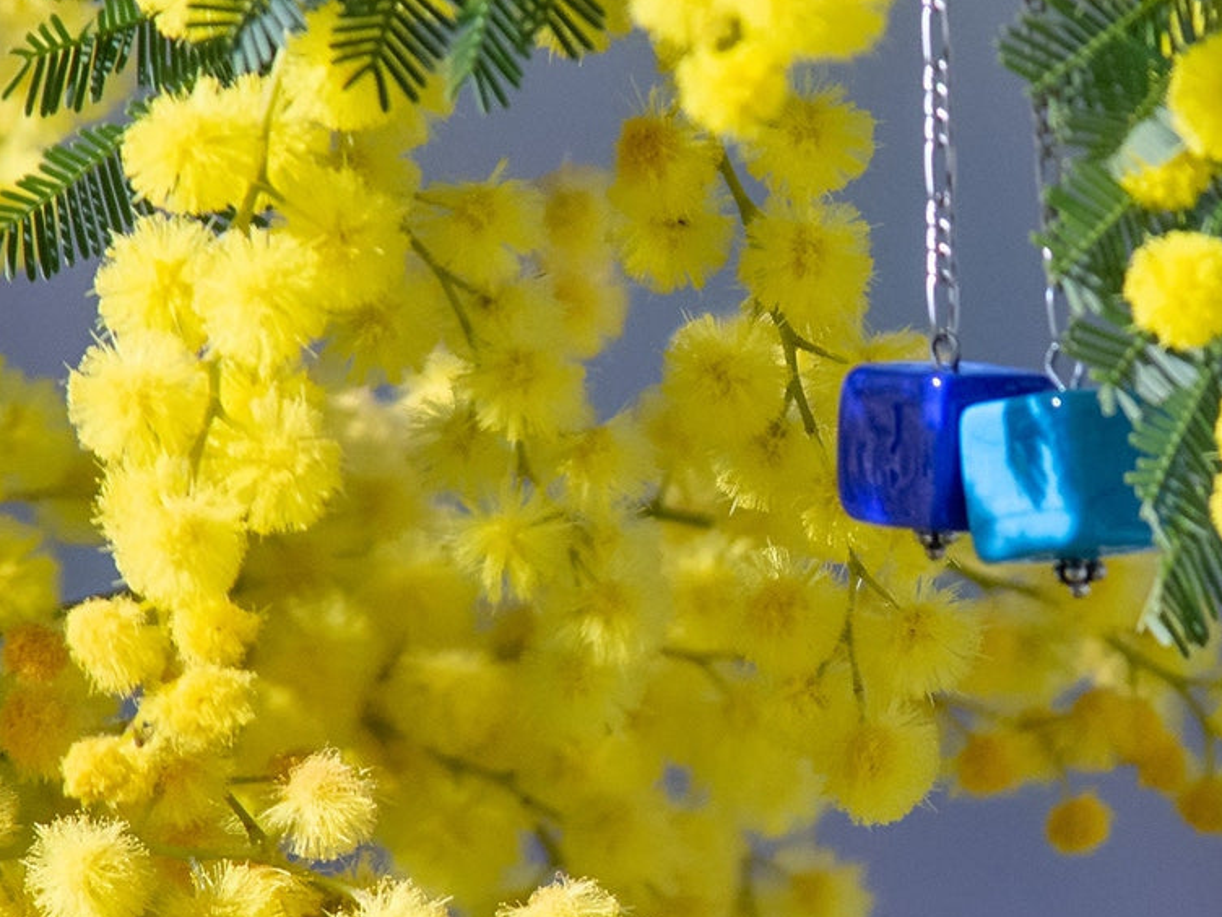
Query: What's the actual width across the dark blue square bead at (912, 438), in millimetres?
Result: 11 millimetres.
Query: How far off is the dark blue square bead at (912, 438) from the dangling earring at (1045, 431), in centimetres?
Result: 1.6 centimetres.
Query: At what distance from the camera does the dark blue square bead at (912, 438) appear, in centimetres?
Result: 23.7 centimetres.
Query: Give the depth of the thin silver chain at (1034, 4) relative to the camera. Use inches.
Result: 9.7 inches.
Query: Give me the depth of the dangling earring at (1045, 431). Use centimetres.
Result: 22.5 centimetres.
